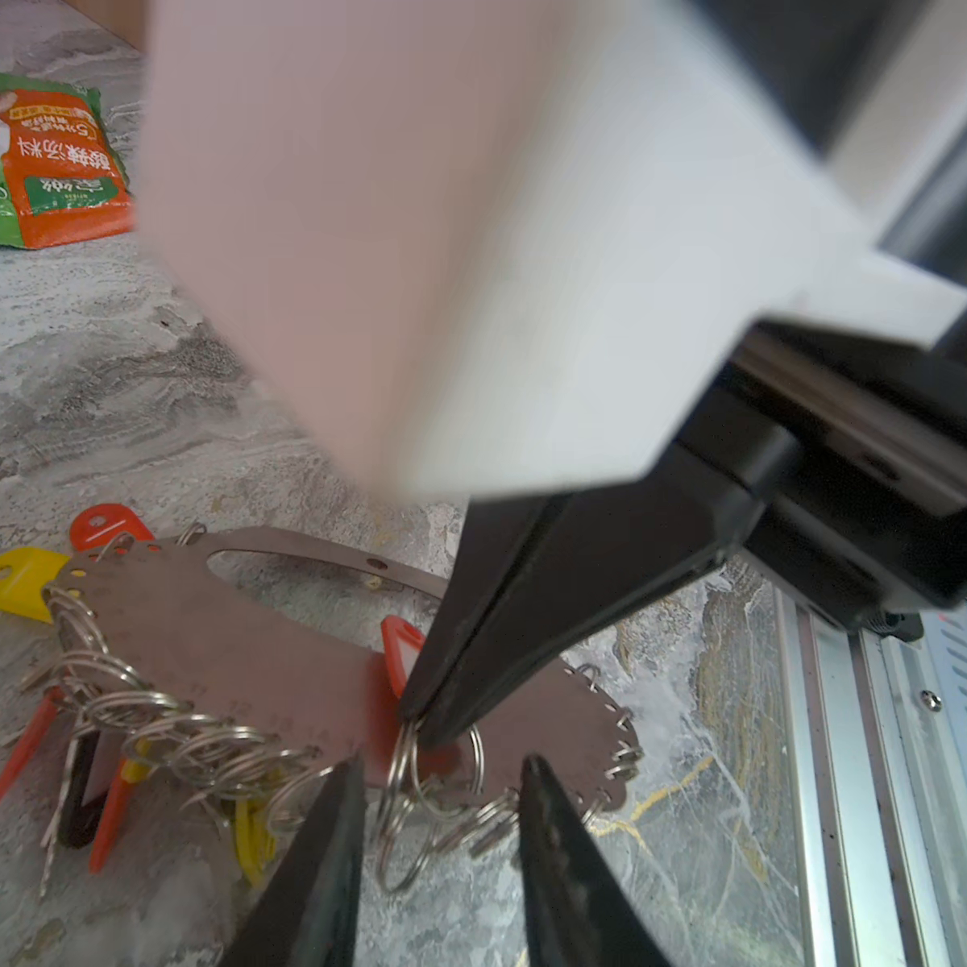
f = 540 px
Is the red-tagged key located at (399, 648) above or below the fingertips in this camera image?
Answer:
above
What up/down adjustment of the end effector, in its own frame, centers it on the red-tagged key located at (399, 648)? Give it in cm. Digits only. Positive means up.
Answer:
-2.1
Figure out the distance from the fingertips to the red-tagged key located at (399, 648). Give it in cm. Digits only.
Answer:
5.9
